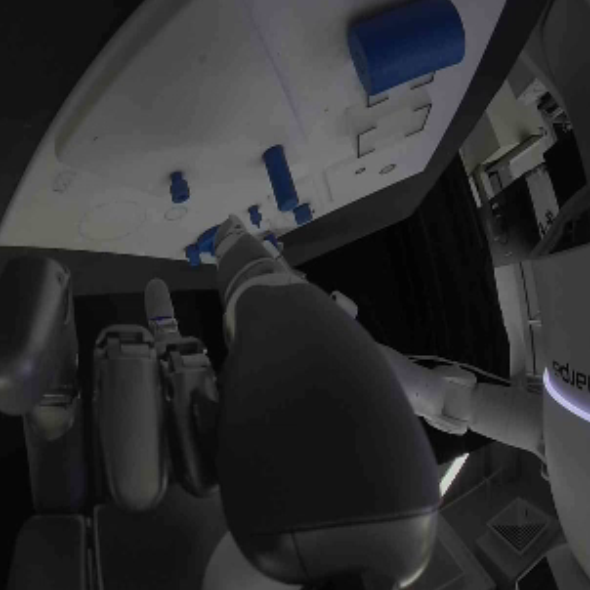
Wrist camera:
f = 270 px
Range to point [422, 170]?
40.2 cm.
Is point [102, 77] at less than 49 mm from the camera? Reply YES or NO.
NO.
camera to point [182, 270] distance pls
42.1 cm.
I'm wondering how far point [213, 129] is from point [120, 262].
22.7 cm.
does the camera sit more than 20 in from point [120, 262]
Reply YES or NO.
NO.
